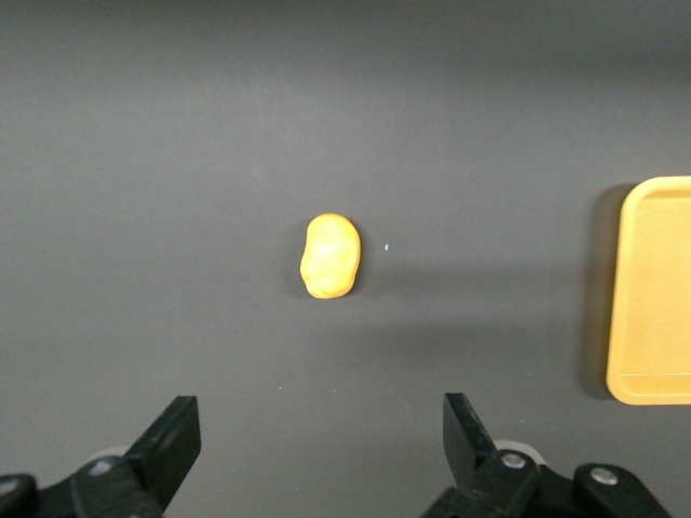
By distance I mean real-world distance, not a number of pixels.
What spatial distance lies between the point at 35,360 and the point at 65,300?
0.299ft

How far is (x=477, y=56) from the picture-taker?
448 mm

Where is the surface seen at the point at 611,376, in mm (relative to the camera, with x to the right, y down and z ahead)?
(305, 131, 482)

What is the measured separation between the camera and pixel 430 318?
0.50m

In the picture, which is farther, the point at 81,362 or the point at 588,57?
the point at 81,362

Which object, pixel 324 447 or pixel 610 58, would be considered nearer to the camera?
pixel 610 58

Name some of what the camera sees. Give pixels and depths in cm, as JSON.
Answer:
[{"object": "flat rectangular orange-yellow plastic tray", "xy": [654, 291], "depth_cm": 48.3}]

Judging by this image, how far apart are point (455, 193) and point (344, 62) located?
0.19 metres

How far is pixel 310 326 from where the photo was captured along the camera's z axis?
0.50 meters

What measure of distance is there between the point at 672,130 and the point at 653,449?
1.273 ft

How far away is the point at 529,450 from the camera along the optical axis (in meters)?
0.53

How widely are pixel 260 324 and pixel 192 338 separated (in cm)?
8.6

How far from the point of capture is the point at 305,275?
446 mm

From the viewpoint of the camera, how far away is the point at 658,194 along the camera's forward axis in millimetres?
456

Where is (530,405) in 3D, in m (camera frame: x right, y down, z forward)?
(0.225, 0.176, 0.515)

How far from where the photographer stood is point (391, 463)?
0.53 metres

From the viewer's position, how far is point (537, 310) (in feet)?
1.62
